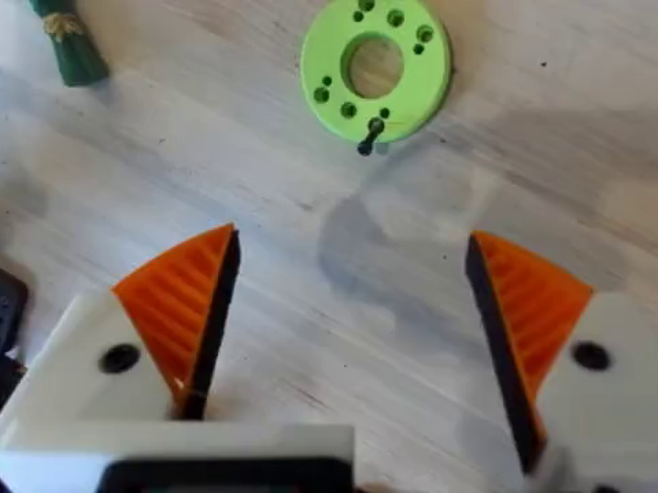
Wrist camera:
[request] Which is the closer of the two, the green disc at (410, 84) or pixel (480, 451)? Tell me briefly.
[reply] The green disc at (410, 84), it seems.
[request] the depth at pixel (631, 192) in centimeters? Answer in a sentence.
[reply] The camera is 28.3 cm from pixel (631, 192).
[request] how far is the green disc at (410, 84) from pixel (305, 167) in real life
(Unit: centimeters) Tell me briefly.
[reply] Straight line: 8.8 cm.
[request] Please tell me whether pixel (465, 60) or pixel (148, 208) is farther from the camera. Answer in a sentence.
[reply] The more distant is pixel (148, 208).
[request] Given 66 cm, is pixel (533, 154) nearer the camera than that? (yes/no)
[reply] yes
